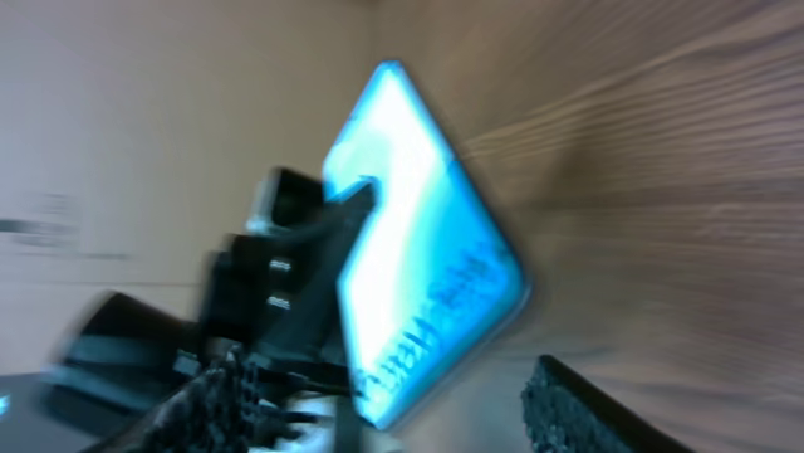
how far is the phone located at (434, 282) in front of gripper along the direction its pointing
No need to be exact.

34 mm

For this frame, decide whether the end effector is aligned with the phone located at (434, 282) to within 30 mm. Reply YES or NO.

YES

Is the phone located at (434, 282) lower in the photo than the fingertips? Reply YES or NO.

NO

